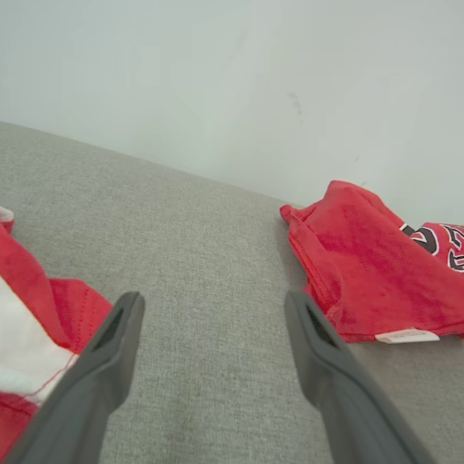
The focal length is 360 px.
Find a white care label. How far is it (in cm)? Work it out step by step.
Pixel: (411, 335)
Opposite edges: (375, 337), (435, 334)
Span in pixels = sqrt((435 - 375)^2 + (337 - 334)^2) = 60 px
Real span ≈ 3.7 cm
Distance = focal length * real span / span in pixels = 360 * 3.7 / 60 = 22.2 cm
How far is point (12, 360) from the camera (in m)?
0.128
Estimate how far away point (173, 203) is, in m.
0.299
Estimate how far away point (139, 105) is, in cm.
50.6
